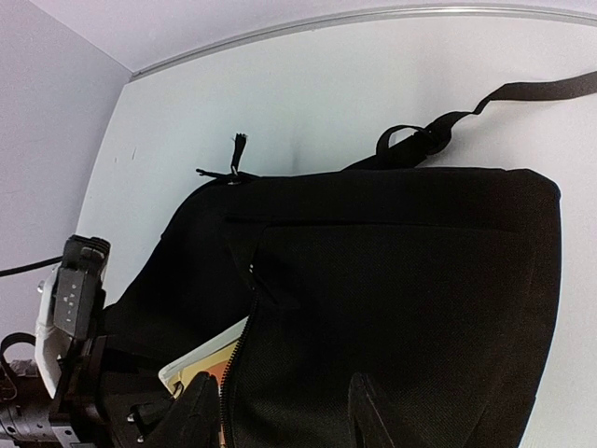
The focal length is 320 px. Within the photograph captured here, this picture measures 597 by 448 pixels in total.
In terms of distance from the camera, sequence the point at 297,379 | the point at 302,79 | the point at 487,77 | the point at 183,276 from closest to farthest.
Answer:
1. the point at 297,379
2. the point at 183,276
3. the point at 487,77
4. the point at 302,79

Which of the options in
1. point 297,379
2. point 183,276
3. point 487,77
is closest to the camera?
point 297,379

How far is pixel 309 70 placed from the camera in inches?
15.46

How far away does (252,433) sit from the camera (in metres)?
0.15

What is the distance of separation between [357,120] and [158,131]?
13.69 inches

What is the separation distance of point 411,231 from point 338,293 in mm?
51

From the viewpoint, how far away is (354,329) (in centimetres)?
15.7

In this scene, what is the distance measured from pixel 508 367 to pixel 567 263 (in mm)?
159

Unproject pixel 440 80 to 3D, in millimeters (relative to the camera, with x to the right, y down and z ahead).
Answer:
(166, -161, 309)

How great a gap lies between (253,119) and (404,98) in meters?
0.20

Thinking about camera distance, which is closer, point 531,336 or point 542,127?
point 531,336

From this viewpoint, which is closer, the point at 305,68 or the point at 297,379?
the point at 297,379

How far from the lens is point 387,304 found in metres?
0.15

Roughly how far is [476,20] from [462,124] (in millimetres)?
168

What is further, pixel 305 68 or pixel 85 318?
pixel 305 68

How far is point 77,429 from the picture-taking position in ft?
0.38

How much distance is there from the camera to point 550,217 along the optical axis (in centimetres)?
13.7

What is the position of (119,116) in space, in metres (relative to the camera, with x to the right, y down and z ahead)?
(-0.367, -0.232, 0.593)

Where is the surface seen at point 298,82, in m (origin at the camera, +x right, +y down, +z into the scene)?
(0.009, -0.186, 0.394)

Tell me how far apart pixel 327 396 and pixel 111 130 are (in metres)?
0.67

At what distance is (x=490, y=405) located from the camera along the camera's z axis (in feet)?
0.43

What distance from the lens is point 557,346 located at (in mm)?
200

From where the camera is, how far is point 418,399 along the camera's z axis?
5.24 inches
